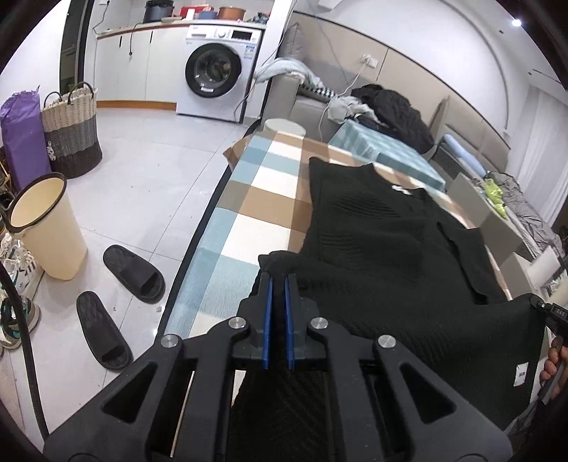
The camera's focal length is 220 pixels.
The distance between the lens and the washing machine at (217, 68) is 1442 mm.
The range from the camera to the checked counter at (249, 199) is 276 mm.
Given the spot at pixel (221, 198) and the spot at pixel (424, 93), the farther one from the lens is the spot at pixel (424, 93).
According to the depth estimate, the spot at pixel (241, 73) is 1456 mm from the camera.
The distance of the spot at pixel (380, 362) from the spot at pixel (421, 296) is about 190 mm.
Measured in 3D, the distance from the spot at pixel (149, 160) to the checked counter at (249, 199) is 1172 mm.
